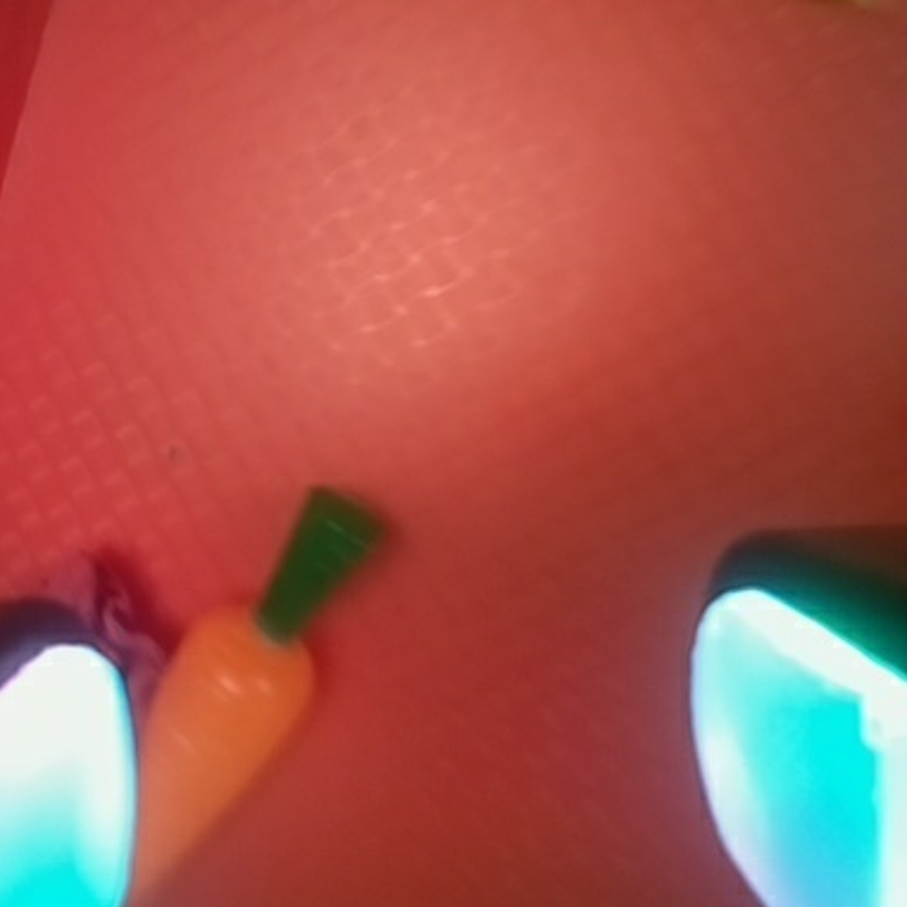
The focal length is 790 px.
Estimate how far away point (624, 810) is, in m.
0.17
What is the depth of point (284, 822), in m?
0.18
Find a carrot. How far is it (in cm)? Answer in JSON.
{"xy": [239, 684], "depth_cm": 15.6}
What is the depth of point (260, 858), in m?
0.18
